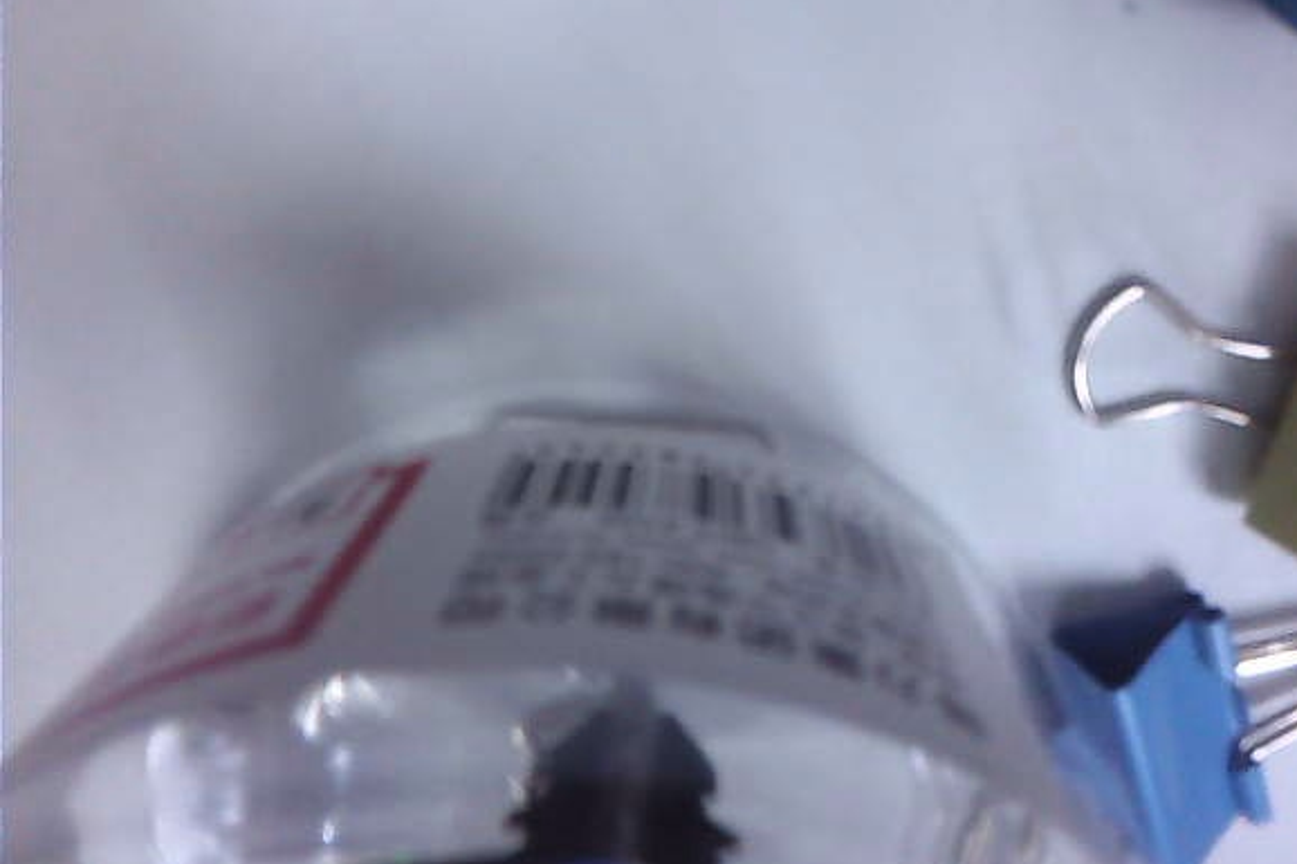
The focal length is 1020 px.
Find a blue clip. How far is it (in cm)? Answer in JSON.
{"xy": [1154, 701], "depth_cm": 9.7}
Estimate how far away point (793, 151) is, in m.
0.090
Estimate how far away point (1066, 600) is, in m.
0.103
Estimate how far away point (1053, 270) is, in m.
0.094
